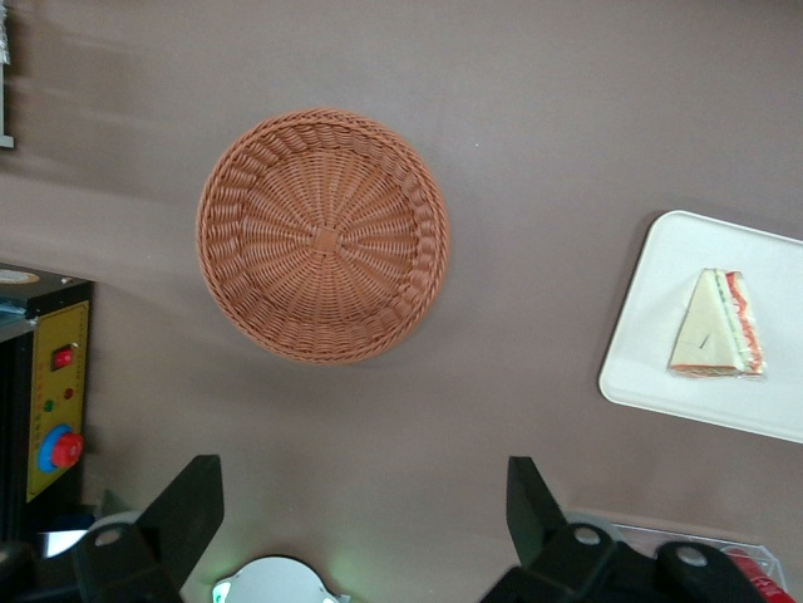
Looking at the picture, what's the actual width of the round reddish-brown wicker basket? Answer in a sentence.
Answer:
Width-wise, the round reddish-brown wicker basket comes in at 28.8cm.
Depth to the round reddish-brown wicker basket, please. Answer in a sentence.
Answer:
The round reddish-brown wicker basket has a depth from the camera of 59.8cm.
